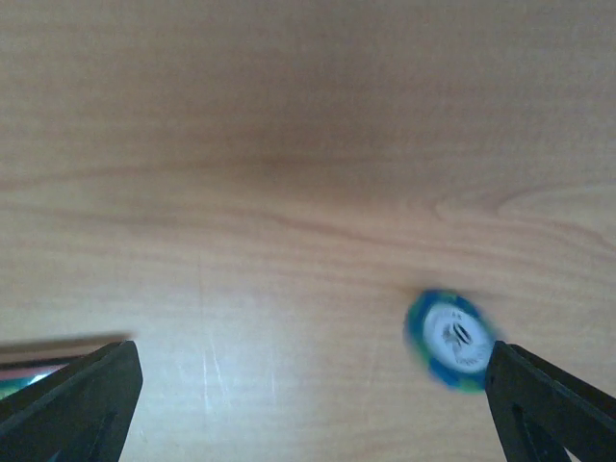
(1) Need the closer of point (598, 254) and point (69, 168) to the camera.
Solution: Point (69, 168).
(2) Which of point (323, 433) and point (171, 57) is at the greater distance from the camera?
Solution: Point (323, 433) is more distant.
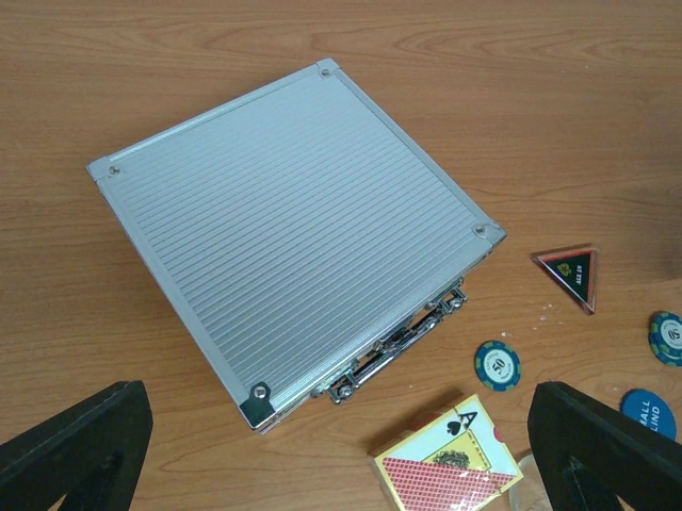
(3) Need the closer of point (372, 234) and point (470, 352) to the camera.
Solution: Point (372, 234).
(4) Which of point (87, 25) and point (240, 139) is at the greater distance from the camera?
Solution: Point (87, 25) is more distant.
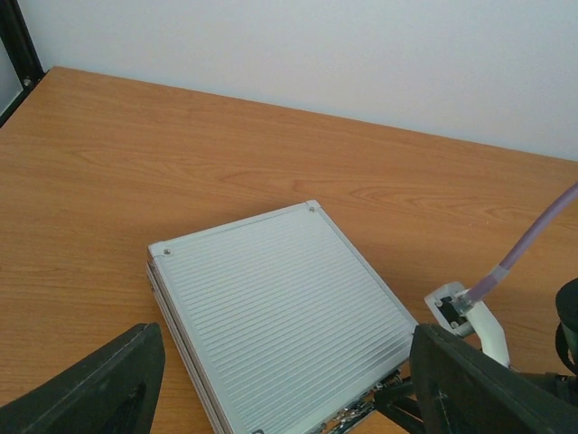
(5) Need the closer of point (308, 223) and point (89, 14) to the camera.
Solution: Point (308, 223).
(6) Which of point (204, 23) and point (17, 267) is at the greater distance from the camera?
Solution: Point (204, 23) is more distant.
